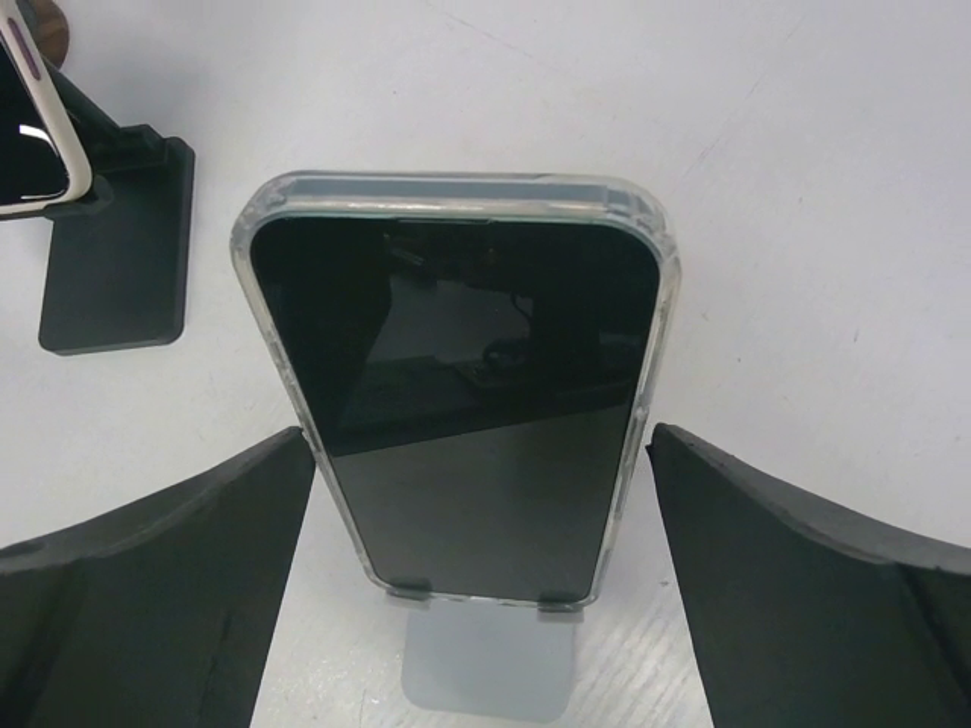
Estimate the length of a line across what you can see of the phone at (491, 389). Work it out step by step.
Physical size ≈ 7.3 cm
Opposite edges: (285, 382), (649, 396)
Size in the image = √((649 − 285)² + (396 − 382)²) = 364 px
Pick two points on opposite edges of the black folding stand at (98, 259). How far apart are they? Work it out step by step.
Physical size ≈ 11.4 cm
Opposite edges: (92, 351), (108, 117)
Size in the image = √((108 − 92)² + (351 − 117)²) = 235 px
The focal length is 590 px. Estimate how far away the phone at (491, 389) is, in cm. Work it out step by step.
Distance from the camera = focal length × physical size ÷ size in the image = 590 × 7.3 ÷ 364 = 11.8 cm
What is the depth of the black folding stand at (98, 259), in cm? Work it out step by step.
Distance from the camera = focal length × physical size ÷ size in the image = 590 × 11.4 ÷ 235 = 28.6 cm
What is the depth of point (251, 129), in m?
0.318
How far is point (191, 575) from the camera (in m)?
0.090
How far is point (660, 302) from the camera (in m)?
0.099
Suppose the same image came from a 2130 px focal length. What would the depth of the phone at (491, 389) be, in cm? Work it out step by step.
Distance from the camera = focal length × physical size ÷ size in the image = 2130 × 7.3 ÷ 364 = 42.7 cm
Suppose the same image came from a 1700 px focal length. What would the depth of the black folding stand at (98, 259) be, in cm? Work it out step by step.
Distance from the camera = focal length × physical size ÷ size in the image = 1700 × 11.4 ÷ 235 = 82.5 cm
